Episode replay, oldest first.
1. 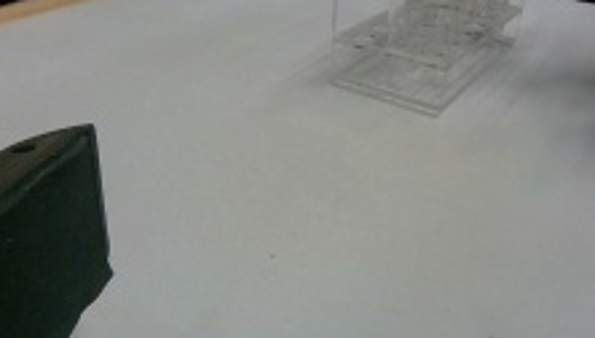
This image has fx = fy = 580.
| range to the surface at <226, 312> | 22 cm. |
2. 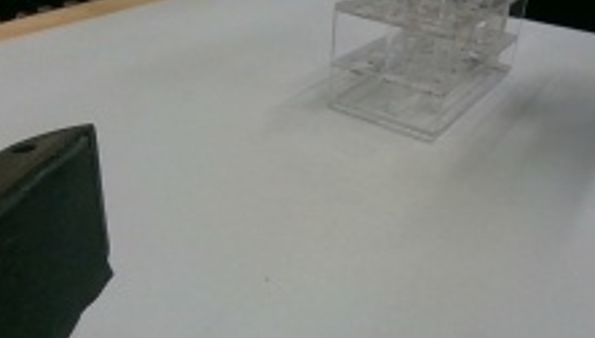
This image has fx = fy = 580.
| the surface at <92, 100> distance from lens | 39 cm. |
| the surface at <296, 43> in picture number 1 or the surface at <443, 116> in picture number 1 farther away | The surface at <296, 43> in picture number 1. |
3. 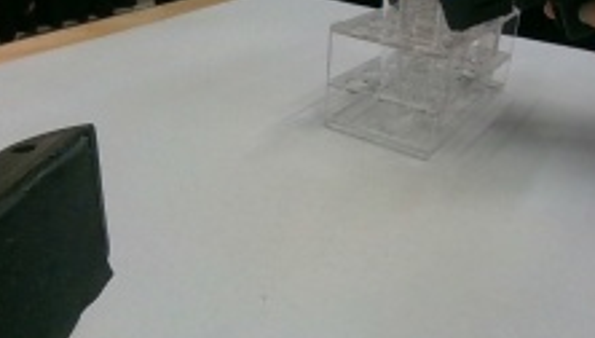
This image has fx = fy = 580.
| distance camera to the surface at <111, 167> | 35 cm. |
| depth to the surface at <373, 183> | 34 cm. |
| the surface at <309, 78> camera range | 48 cm. |
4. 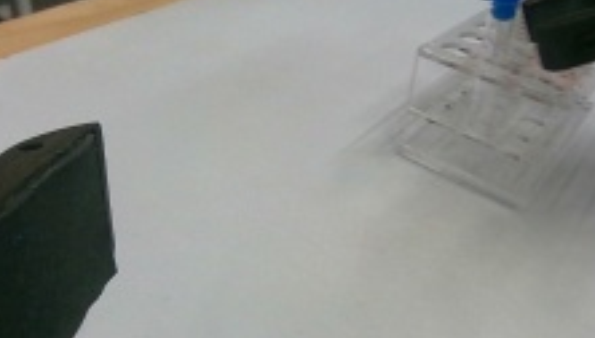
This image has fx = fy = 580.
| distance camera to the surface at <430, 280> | 27 cm. |
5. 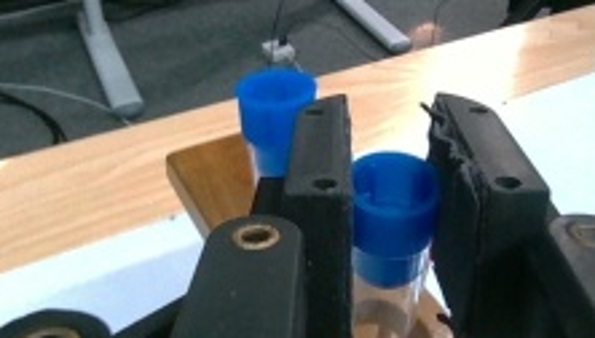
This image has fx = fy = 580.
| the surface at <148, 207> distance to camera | 29 cm. |
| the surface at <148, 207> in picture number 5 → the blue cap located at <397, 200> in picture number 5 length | 22 cm. |
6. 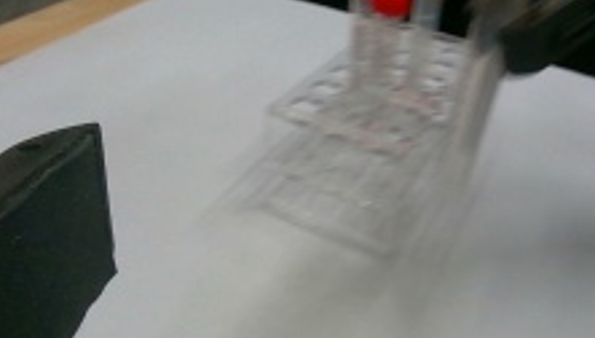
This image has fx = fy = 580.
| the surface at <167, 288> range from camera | 31 cm. |
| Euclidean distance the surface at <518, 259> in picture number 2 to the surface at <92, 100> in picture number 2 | 28 cm. |
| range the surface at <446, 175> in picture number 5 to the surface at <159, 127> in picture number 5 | 27 cm. |
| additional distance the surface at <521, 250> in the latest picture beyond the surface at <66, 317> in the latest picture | 26 cm. |
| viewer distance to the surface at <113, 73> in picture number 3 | 47 cm. |
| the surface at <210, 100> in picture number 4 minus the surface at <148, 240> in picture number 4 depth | 10 cm. |
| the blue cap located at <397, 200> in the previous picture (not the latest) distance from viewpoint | 9 cm. |
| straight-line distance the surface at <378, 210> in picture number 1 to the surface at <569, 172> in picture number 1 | 11 cm. |
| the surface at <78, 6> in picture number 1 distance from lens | 51 cm. |
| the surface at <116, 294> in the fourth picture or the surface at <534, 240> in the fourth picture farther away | The surface at <534, 240> in the fourth picture. |
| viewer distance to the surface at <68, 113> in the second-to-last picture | 136 cm. |
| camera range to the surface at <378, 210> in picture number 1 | 27 cm. |
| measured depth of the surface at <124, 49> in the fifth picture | 158 cm. |
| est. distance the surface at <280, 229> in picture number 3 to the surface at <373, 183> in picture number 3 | 7 cm. |
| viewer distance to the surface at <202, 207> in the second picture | 29 cm. |
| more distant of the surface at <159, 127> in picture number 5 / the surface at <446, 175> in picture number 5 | The surface at <159, 127> in picture number 5. |
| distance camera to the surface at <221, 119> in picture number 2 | 37 cm. |
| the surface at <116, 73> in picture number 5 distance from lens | 142 cm. |
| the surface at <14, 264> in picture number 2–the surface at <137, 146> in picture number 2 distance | 28 cm. |
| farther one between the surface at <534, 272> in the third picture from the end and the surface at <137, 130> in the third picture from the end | The surface at <137, 130> in the third picture from the end. |
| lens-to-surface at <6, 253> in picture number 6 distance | 7 cm. |
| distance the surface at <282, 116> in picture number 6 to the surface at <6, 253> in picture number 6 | 25 cm. |
